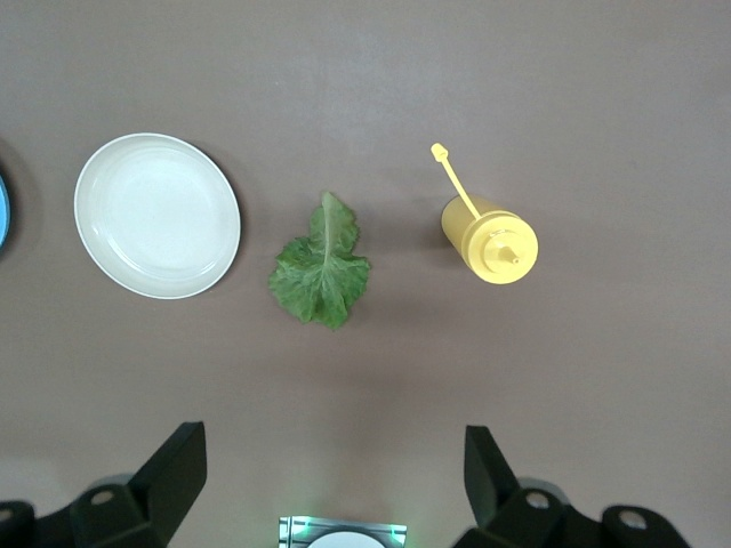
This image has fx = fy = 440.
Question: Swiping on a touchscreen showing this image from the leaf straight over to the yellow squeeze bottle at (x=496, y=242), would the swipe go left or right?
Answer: right

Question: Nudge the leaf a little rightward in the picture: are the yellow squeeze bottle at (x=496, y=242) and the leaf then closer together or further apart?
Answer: closer together

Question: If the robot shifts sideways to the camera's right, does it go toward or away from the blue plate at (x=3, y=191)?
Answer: away from

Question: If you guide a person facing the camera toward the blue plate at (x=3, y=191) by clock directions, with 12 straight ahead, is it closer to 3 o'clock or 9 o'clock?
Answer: 3 o'clock

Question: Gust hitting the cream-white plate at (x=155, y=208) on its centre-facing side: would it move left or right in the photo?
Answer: left

